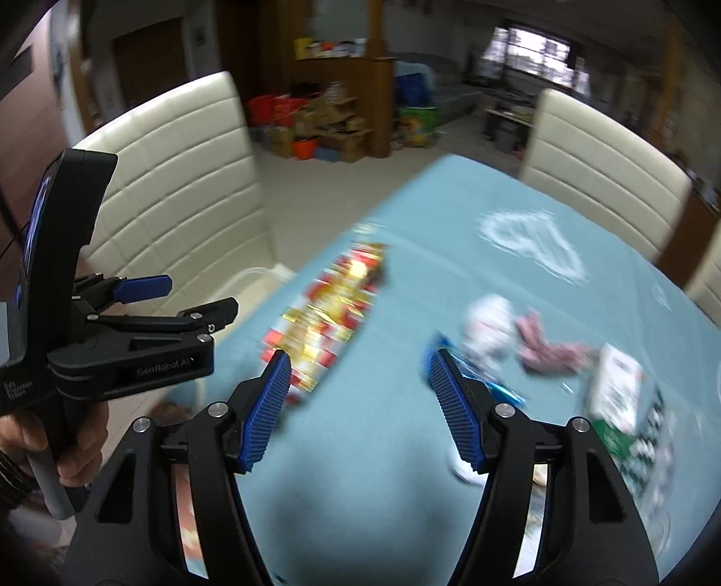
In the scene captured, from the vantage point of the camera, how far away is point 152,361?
0.09m

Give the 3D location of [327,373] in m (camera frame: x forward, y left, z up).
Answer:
(0.217, 0.026, -0.068)

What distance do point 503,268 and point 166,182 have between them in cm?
54.7

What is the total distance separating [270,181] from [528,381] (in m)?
2.10

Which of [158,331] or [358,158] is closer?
[158,331]

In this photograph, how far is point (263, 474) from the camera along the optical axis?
0.16 meters

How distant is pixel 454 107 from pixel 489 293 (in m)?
3.58

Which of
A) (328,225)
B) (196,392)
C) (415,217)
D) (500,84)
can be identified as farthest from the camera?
(500,84)

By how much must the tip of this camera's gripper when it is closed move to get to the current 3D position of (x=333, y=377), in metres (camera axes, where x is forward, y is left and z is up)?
(0.085, 0.022, -0.034)

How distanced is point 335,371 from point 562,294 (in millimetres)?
270

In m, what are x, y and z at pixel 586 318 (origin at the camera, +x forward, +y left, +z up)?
(0.243, -0.262, -0.034)

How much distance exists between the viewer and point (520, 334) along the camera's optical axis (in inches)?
9.28

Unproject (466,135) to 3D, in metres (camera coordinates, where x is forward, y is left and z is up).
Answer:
(2.652, -1.214, 1.747)

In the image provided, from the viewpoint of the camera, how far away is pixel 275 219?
1.61 m

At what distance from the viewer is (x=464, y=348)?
8.18 inches

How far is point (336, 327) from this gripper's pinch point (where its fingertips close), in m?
0.10

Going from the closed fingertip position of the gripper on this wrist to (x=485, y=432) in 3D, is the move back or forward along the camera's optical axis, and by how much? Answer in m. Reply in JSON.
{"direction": "back", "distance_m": 0.062}

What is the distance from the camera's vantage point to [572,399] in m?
0.19

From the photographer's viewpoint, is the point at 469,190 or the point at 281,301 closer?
the point at 281,301

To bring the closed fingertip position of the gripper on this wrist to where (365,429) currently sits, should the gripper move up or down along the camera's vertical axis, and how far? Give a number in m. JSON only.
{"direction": "down", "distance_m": 0.067}

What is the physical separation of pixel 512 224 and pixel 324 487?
1.254 feet

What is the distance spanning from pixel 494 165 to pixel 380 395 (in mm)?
2647

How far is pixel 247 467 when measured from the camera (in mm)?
60

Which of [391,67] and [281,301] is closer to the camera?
[281,301]

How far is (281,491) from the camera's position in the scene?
0.15 meters

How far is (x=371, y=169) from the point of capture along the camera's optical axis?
6.566 ft

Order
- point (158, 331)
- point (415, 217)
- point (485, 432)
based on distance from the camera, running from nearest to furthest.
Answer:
1. point (485, 432)
2. point (158, 331)
3. point (415, 217)
